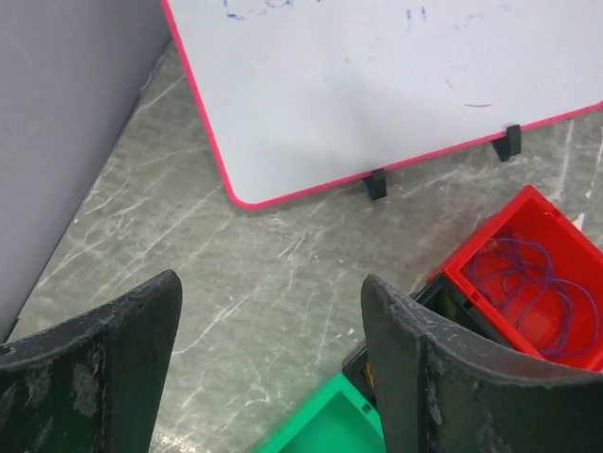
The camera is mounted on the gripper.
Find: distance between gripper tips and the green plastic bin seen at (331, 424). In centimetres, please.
approximately 29.8 centimetres
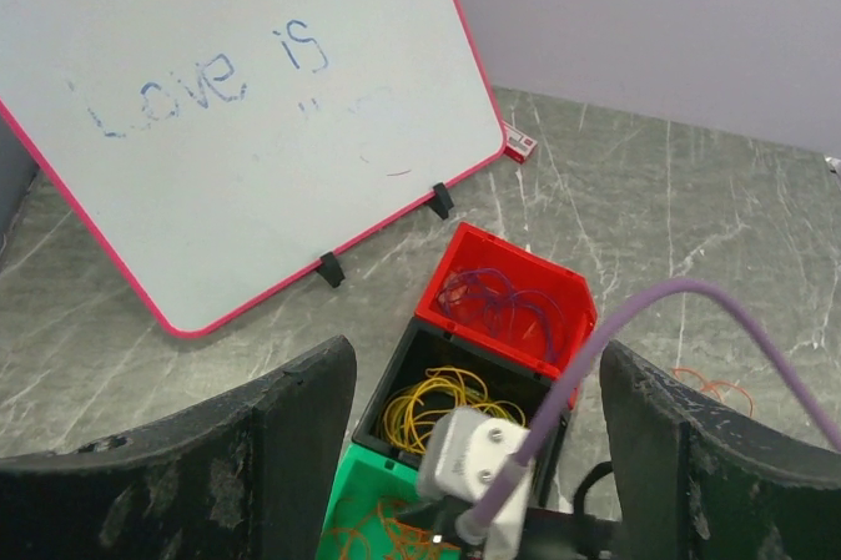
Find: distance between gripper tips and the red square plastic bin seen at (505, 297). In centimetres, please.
approximately 44.6 centimetres
